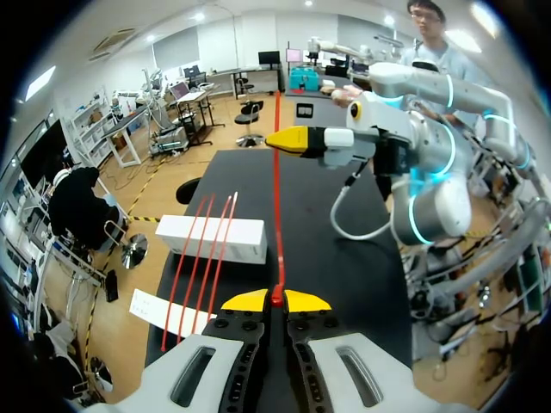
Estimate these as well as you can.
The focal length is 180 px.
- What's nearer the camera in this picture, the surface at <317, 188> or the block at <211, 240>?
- the block at <211, 240>
